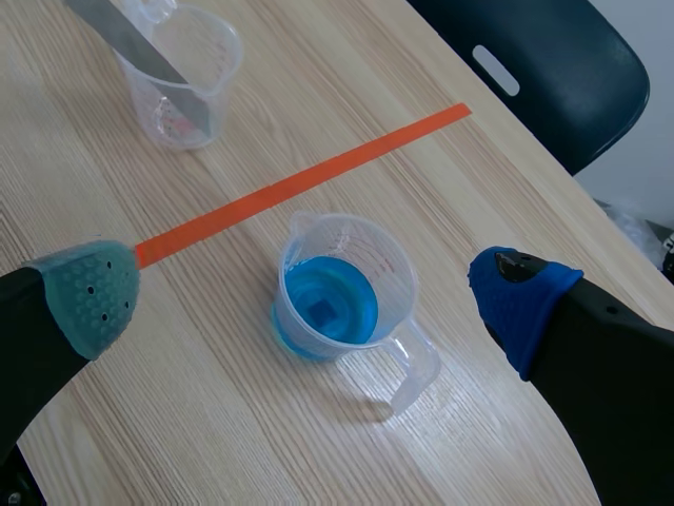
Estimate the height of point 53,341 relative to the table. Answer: 22.5 centimetres.
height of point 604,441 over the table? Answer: 25.8 centimetres.
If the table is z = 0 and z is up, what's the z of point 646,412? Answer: 27.0 centimetres.
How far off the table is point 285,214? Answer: 0.0 centimetres.
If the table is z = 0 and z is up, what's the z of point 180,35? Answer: 6.3 centimetres.
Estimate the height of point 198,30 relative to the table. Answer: 7.1 centimetres.
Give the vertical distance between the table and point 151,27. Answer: 7.1 centimetres.
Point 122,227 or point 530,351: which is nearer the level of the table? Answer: Point 122,227.
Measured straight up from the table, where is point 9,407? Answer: 22.9 centimetres.
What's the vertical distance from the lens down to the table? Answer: 32.1 centimetres.
